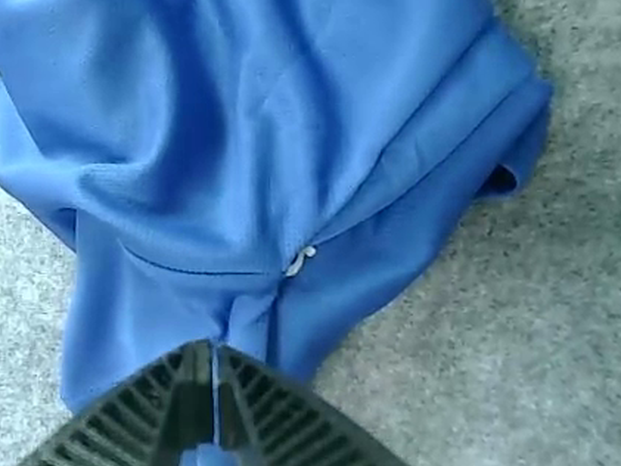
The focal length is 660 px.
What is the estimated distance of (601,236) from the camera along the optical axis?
0.20 meters

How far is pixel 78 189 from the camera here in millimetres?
172

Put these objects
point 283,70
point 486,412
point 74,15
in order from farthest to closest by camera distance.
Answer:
point 486,412 > point 283,70 > point 74,15

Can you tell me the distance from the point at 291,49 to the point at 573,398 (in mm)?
131

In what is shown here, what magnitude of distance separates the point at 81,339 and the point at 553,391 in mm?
153

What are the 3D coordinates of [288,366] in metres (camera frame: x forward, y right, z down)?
(0.189, -0.006, 0.038)

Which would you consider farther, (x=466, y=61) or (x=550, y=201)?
(x=550, y=201)

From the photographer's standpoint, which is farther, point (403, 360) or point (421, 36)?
point (403, 360)

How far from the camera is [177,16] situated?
194 mm

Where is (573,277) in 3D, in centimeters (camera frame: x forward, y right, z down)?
(20.4, 7.7, 1.3)

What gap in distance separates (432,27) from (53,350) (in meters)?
0.18

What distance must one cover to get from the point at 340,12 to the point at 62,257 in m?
0.14

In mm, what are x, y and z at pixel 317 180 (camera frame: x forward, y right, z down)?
(179, 2, -14)

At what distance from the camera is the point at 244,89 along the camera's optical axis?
0.19 metres

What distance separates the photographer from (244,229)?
0.570 ft

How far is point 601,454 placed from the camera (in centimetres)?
20.1

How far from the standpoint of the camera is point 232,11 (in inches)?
7.85

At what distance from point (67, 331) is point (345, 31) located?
137 millimetres

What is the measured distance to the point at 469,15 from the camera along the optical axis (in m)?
0.18

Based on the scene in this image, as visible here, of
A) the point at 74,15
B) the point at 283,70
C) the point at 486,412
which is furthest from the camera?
the point at 486,412

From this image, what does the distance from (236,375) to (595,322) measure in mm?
127

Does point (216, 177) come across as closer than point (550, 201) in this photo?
Yes

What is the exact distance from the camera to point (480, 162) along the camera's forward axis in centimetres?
18.7
